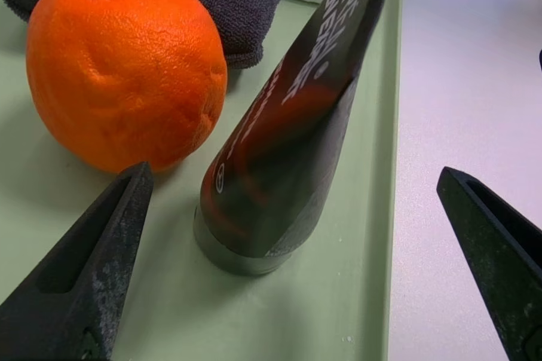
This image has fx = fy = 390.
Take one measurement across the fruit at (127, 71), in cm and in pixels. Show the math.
Physical span ≈ 6.9 cm
Endpoints: (27, 71), (226, 71)
Span in pixels = 226 - 27 = 199 px
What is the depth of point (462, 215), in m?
0.109
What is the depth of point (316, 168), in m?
0.087
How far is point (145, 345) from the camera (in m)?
0.144
